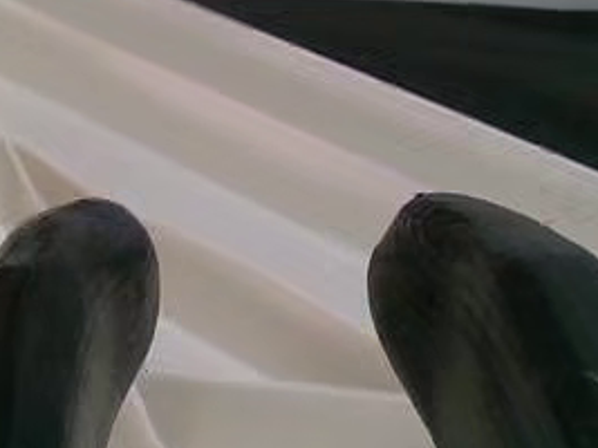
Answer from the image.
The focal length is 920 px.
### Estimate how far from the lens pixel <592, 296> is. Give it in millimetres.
75 millimetres

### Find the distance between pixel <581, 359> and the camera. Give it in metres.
0.069 metres

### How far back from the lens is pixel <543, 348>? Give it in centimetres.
7.0 centimetres

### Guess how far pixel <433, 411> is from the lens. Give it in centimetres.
9.1 centimetres

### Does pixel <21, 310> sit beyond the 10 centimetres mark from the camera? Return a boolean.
false

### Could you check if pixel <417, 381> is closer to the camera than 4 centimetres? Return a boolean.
false

